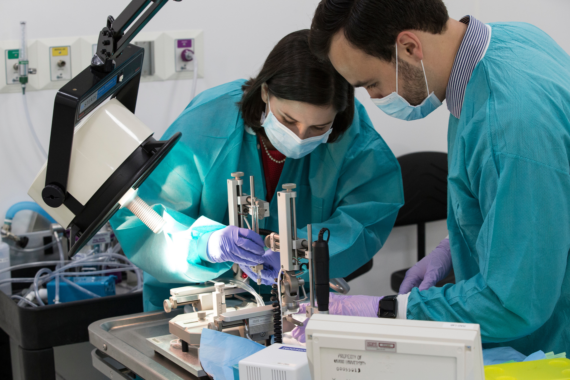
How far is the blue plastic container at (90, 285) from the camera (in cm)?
192.9
